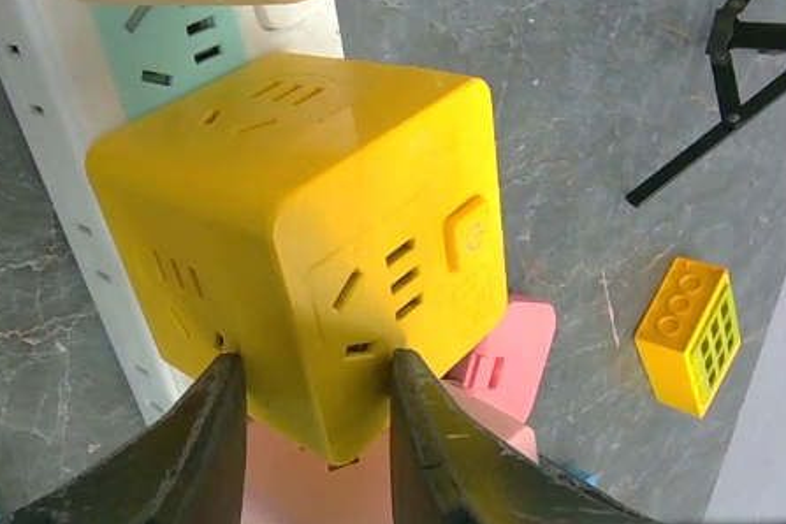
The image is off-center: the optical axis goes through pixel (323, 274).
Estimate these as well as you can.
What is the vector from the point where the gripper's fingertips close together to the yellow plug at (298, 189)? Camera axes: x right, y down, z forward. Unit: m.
[-0.002, -0.032, -0.032]
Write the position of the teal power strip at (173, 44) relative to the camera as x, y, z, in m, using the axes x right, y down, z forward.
[-0.032, -0.049, 0.161]
